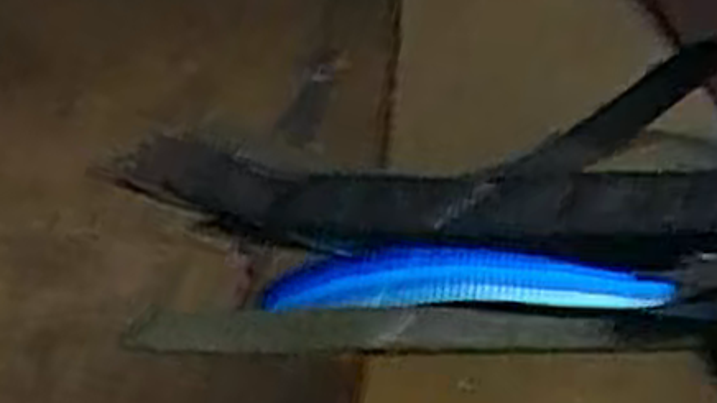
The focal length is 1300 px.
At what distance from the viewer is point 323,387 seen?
4.107 ft

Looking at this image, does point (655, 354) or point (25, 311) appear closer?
point (655, 354)

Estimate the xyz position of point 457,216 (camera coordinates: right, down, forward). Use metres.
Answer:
(0.034, 0.005, 0.447)

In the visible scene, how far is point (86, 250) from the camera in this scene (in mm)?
1650

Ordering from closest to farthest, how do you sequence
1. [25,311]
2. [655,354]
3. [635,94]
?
[655,354], [635,94], [25,311]

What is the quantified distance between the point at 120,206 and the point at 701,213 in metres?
1.308

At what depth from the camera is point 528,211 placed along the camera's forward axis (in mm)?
439

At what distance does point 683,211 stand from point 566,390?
71 millimetres

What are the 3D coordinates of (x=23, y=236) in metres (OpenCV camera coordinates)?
(-0.431, 0.045, 1.729)

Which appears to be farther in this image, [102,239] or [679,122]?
[102,239]

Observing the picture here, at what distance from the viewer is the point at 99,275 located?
1558 millimetres

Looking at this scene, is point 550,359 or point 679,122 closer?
point 550,359

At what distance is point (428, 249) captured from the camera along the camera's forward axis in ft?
1.452

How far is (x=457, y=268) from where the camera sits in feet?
1.422

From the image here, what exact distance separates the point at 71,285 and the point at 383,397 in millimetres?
1211

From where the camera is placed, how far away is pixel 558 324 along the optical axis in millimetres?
419

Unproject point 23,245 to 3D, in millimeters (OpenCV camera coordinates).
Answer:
(-426, 57, 1705)

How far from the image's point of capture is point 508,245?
1.434 feet

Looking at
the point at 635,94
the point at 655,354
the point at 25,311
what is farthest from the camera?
the point at 25,311

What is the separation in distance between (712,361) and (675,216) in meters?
0.049

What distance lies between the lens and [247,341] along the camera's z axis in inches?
16.59

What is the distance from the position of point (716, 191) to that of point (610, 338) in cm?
5.9

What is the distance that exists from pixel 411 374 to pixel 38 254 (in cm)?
131.8
